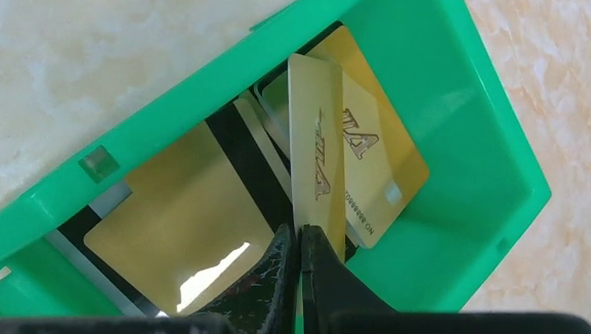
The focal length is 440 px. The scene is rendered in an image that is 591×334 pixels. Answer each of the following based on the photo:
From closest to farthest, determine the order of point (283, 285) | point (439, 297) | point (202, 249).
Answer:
1. point (283, 285)
2. point (439, 297)
3. point (202, 249)

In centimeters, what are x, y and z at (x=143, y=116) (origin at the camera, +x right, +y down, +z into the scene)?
(-3.7, -1.2, 11.1)

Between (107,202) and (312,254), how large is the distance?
91 millimetres

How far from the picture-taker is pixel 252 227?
190mm

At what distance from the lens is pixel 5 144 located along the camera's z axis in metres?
0.16

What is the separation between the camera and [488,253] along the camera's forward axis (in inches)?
6.41

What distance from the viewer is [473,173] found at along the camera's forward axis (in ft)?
0.60

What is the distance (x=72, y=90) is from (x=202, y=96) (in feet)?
0.27

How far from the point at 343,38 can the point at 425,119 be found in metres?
0.05

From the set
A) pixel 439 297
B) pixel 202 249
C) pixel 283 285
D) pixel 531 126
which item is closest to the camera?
pixel 283 285

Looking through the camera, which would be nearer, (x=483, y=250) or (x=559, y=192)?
(x=483, y=250)

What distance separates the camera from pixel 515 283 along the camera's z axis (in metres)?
0.29

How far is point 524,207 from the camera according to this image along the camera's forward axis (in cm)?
16.8

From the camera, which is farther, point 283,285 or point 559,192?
point 559,192

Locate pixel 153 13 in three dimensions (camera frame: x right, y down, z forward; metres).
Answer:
(-0.057, -0.061, 0.180)

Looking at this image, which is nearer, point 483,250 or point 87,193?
point 87,193

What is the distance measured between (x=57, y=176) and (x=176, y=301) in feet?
0.29

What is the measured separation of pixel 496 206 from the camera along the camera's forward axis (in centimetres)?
17.6

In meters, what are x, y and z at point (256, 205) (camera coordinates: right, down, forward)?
(-0.016, 0.016, 0.188)

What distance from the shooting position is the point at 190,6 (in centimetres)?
18.7

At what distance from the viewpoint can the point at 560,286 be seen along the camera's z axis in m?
0.31

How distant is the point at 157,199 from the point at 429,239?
0.369ft

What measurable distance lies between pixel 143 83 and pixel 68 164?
8.3 centimetres
